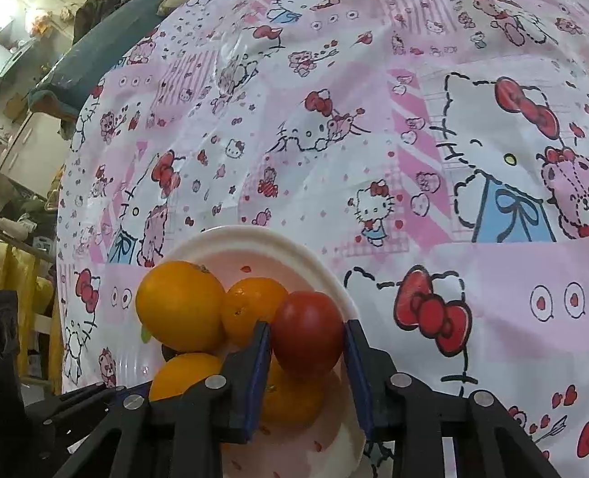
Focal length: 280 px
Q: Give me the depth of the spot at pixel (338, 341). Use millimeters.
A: roughly 108 millimeters
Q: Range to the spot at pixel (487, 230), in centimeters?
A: roughly 11.9 centimeters
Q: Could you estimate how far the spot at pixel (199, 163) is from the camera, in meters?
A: roughly 0.232 meters
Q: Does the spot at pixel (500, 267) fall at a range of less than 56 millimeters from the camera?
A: no
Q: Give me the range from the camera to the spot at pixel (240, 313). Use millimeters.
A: roughly 142 millimeters
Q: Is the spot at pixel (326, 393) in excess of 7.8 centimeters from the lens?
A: yes
